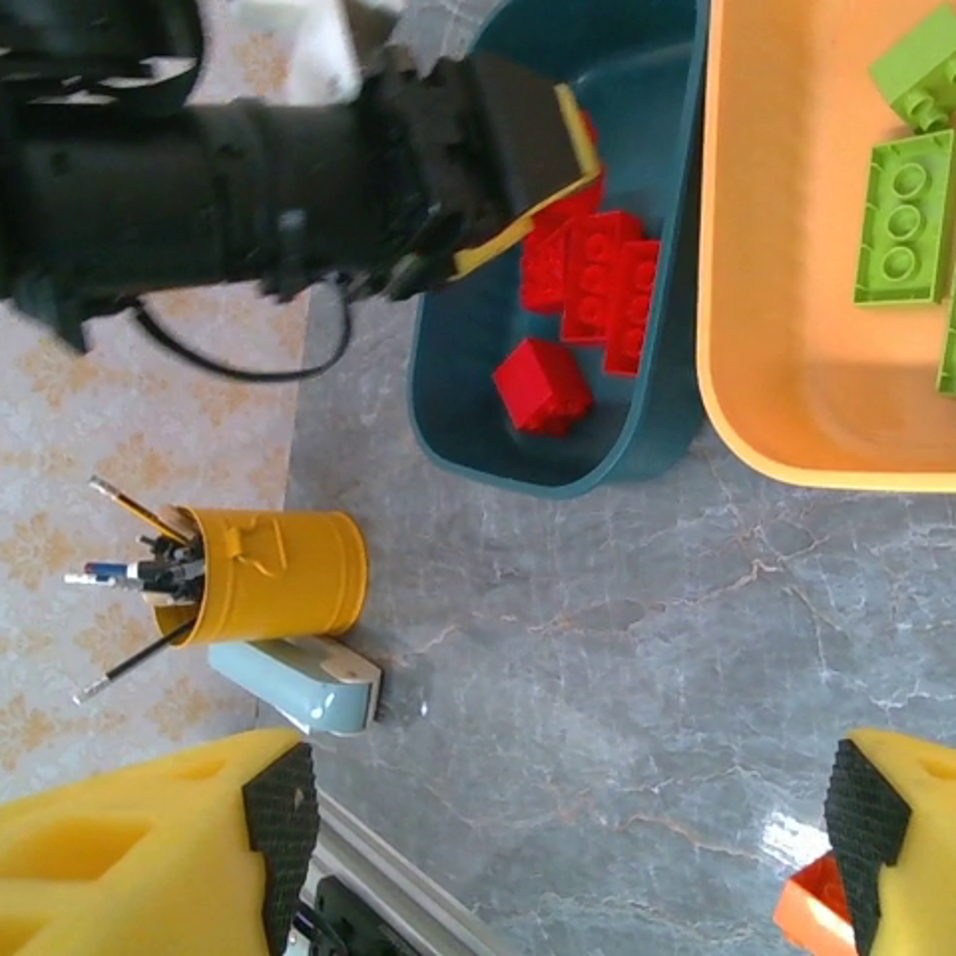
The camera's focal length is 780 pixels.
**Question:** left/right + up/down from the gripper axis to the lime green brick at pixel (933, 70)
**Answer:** right: 5.0 inches, up: 3.2 inches

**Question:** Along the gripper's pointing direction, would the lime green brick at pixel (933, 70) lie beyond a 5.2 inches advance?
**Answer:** yes

